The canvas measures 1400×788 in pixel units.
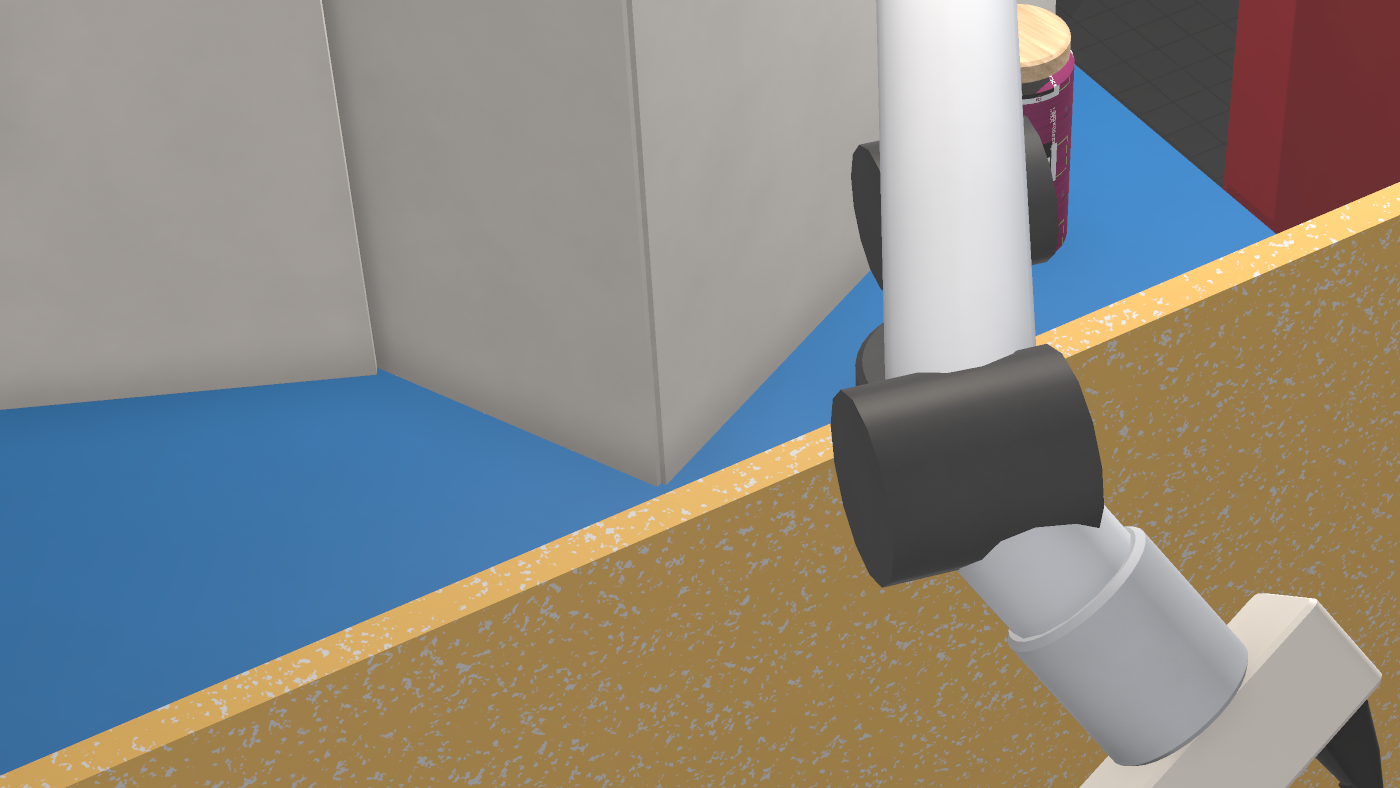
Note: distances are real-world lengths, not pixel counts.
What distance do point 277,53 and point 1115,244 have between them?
0.541 meters

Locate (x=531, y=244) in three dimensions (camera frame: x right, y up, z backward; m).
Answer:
(-0.092, 0.082, -1.674)

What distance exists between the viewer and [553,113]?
1.599 m

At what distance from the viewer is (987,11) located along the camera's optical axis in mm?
1379

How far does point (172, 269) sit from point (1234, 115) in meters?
1.063

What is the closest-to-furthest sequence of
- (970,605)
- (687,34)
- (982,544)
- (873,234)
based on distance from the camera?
1. (982,544)
2. (970,605)
3. (687,34)
4. (873,234)

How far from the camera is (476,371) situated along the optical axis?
177.2cm

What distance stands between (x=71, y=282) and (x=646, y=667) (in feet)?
1.785

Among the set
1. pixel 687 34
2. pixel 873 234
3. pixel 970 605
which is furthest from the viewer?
pixel 873 234

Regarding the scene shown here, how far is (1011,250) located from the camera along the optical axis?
1311 millimetres

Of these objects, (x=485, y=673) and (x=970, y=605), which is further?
(x=970, y=605)

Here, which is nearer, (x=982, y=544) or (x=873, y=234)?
(x=982, y=544)

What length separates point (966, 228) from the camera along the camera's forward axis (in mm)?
1307

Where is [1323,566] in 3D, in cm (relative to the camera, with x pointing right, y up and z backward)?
(32.6, -9.0, -160.0)

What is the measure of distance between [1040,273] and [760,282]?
0.207m

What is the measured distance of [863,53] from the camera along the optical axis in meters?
1.763

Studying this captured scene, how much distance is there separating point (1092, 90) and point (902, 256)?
28.48 inches

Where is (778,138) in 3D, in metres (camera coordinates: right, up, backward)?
(0.044, 0.143, -1.708)

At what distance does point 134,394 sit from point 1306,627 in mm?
789

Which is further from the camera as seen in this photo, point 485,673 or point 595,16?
point 595,16

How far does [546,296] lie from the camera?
5.555ft

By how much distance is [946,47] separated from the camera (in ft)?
4.470

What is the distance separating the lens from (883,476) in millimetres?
1230
